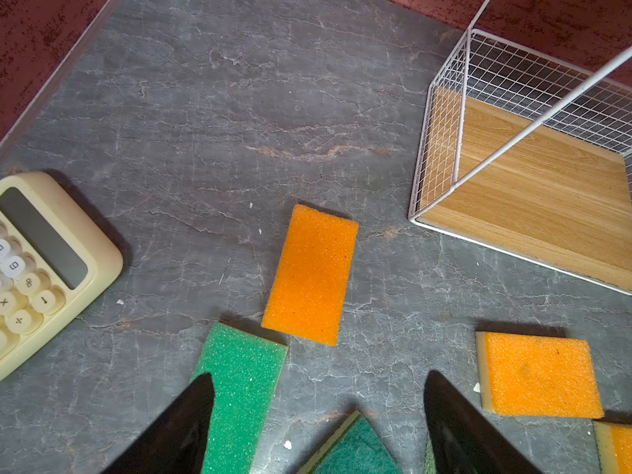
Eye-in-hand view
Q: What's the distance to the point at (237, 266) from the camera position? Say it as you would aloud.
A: Twenty-seven centimetres.
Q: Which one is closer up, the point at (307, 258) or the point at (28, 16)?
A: The point at (307, 258).
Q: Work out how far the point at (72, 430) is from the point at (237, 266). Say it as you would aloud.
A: Seventeen centimetres.
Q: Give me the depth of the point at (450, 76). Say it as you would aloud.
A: Thirty-five centimetres.
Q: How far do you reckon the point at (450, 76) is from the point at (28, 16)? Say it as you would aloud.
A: Fifty-one centimetres.
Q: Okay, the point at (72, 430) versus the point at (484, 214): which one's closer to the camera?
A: The point at (72, 430).
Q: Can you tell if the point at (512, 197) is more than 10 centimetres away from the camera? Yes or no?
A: Yes.
